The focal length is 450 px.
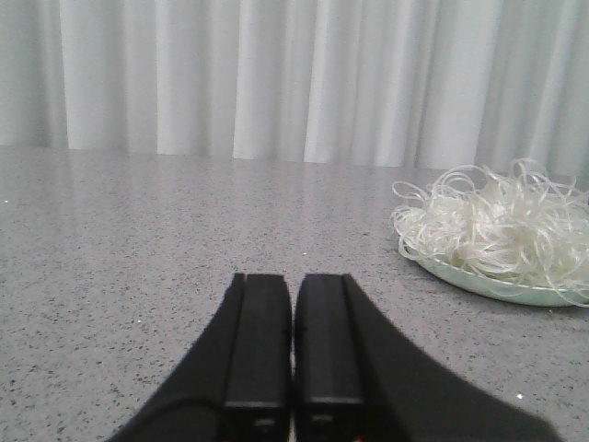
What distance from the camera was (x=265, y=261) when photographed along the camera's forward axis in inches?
15.77

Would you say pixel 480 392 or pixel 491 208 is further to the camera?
pixel 491 208

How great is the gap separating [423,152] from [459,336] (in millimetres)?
567

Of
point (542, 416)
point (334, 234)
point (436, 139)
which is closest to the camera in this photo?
point (542, 416)

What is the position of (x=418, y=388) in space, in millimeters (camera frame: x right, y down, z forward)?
(19, 28, 69)

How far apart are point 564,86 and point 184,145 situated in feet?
2.179

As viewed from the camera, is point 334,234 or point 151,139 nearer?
point 334,234

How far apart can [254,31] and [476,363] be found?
614 mm

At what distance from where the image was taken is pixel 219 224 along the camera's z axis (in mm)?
483

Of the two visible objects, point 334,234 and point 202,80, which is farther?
point 202,80

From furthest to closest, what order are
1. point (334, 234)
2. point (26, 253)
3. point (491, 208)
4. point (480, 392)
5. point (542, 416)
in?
point (334, 234)
point (26, 253)
point (491, 208)
point (542, 416)
point (480, 392)

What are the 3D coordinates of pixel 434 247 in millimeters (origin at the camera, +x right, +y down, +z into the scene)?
(111, 37, 361)

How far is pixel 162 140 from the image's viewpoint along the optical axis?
786 mm

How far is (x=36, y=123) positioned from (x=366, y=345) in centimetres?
87.6

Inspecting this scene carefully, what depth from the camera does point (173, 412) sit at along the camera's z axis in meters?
0.066

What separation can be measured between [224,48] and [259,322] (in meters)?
0.725

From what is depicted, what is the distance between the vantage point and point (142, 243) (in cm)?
42.2

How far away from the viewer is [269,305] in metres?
0.100

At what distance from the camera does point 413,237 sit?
1.295 feet

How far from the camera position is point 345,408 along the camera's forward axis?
7.5 cm

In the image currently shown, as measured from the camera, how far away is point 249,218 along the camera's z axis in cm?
50.4

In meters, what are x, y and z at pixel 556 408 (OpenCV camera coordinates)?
(0.142, 0.113, 0.247)

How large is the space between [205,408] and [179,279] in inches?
12.07
